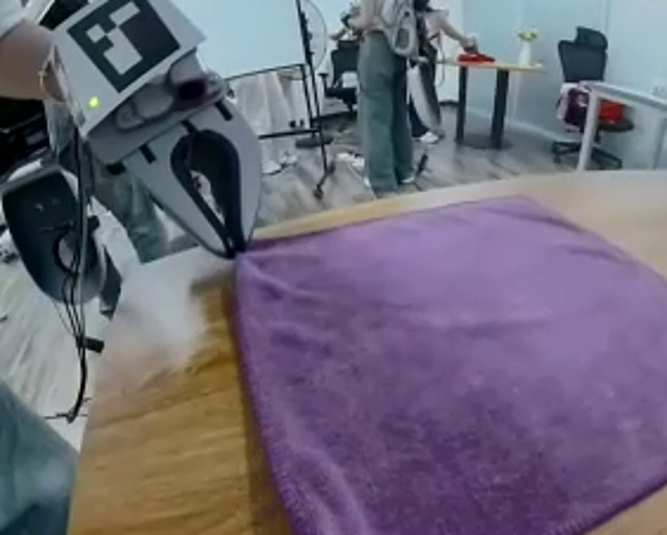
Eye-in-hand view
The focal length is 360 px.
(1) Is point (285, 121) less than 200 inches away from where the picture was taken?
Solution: yep
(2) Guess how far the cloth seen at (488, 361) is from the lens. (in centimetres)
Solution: 17.4 centimetres
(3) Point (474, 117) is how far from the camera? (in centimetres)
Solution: 411.9 centimetres
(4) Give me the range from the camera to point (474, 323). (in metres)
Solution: 0.201 metres
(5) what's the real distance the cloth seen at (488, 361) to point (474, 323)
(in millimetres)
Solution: 31 millimetres
